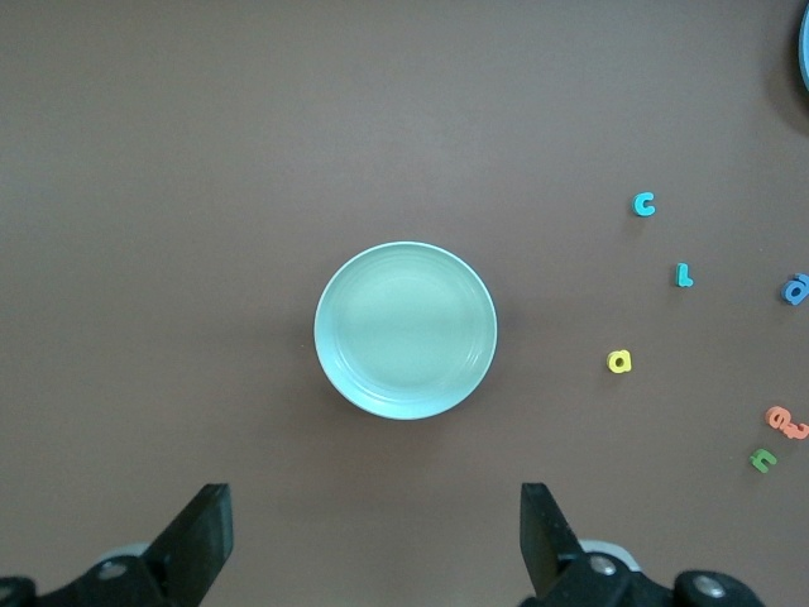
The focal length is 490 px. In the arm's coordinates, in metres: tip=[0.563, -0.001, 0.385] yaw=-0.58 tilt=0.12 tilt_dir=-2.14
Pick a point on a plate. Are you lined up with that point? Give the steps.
Plate: at (406, 319)
Going straight down, the gripper lands at: (398, 294)
Offset right in the picture ≈ 0.008 m
Offset up in the picture ≈ -0.029 m
Picture right, in the arm's axes = (cos(yaw), sin(yaw)) = (cos(-0.58), sin(-0.58)) = (0.836, -0.548)
Picture up, in the arm's axes = (-sin(yaw), cos(yaw)) = (0.548, 0.836)
Move = offset right × picture right + offset up × picture up = 0.008 × (0.836, -0.548) + (-0.029) × (0.548, 0.836) = (-0.009, -0.029) m
Target = tip + move = (0.563, -0.001) + (-0.009, -0.029) = (0.554, -0.030) m
Length of the move = √((-0.009)² + (-0.029)²) = 0.030 m
Lined up (within 0.02 m)? 0.030 ≥ 0.02, so no
